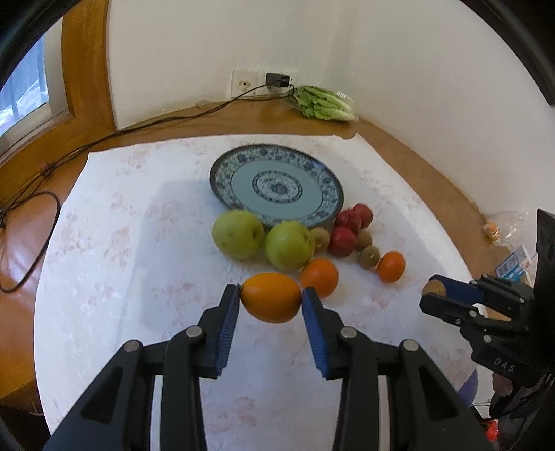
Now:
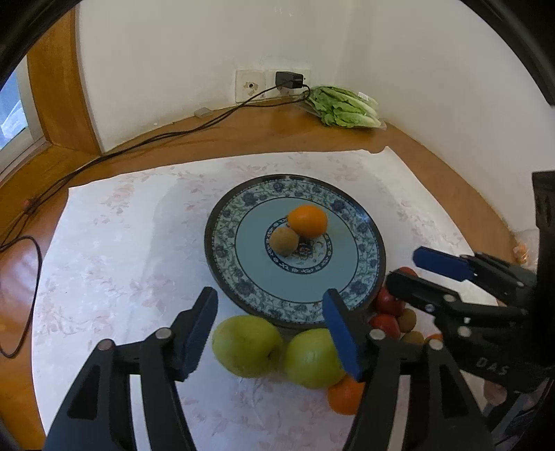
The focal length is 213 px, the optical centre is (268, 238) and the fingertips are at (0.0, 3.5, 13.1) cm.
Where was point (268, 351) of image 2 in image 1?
[253, 231]
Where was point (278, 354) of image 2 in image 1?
[260, 238]
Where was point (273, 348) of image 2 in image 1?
[256, 229]
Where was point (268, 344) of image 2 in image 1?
[252, 225]
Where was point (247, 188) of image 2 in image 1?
[240, 151]
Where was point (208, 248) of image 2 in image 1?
[212, 181]
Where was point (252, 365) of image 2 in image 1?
[240, 247]
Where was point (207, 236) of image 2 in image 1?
[211, 175]
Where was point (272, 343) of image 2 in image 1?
[256, 225]
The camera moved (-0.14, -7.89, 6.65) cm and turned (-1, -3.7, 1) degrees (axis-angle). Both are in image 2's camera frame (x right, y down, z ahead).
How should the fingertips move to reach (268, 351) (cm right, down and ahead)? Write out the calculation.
Match in image 1: (253, 231)
Lens distortion: too large to triangulate
Depth by eye ~ 11.8 cm
Right of the camera ~ 0.0 cm
Down from the camera ~ 7.0 cm
Offset = (right, down, depth) - fingertips = (0.0, 7.0, 11.8) - (0.0, 3.5, 13.1) = (0.0, 3.5, -1.3) cm
Between the fingers? no
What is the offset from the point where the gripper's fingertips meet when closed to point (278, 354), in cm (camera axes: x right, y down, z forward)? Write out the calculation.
Match in image 1: (260, 238)
Lens distortion: too large to triangulate
Depth by eye ~ 12.4 cm
Right of the camera ~ 0.6 cm
Down from the camera ~ 7.6 cm
Offset = (right, down, depth) - fingertips = (0.6, 7.6, 12.4) - (0.0, 3.5, 13.1) = (0.6, 4.1, -0.7) cm
Between the fingers? no
